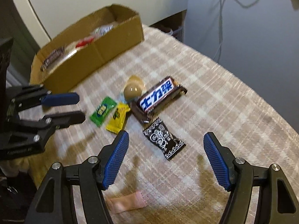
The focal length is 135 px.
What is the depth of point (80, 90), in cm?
21.9
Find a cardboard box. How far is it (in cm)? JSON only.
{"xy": [103, 48], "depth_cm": 21.3}
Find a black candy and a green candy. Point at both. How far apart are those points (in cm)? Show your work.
Black candy: pixel (163, 139), depth ~ 15.8 cm
Green candy: pixel (103, 111), depth ~ 18.8 cm
Gap in the image plane ~ 9.6 cm
Depth gap = 18.8 - 15.8 = 3.0 cm
Straight-line distance = sqrt(gap in the image plane**2 + depth gap**2) = sqrt(9.6**2 + 3.0**2) = 10.1 cm
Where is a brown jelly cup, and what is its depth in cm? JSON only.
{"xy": [132, 90], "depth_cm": 19.2}
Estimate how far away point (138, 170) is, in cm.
15.0
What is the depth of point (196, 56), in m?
0.236
